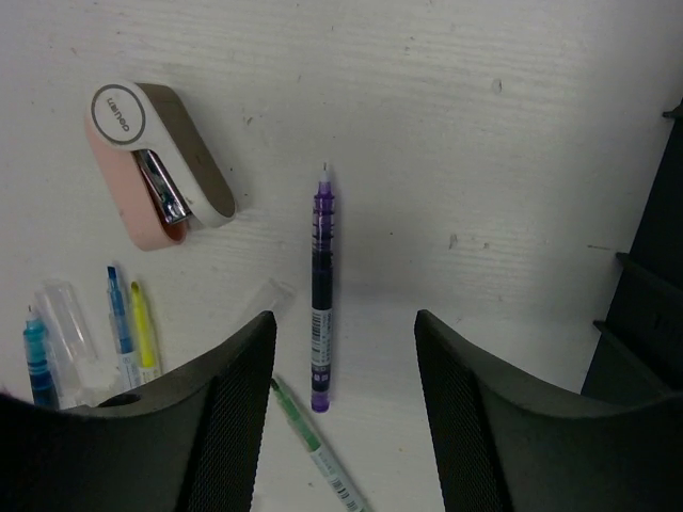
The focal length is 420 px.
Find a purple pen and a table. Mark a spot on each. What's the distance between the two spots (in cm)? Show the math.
Purple pen: at (320, 288), depth ≈ 18.8 cm
Table: at (448, 128), depth ≈ 17.1 cm
Offset in the image plane ≈ 8.5 cm
Depth offset = 18.8 − 17.1 = 1.7 cm
Total distance = √(offset in the image plane² + depth offset²) = √(8.5² + 1.7²) = 8.7 cm
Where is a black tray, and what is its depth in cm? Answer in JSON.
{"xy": [646, 309], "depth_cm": 16.4}
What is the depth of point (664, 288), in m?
0.153
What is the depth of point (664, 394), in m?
0.145
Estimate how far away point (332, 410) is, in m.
0.221
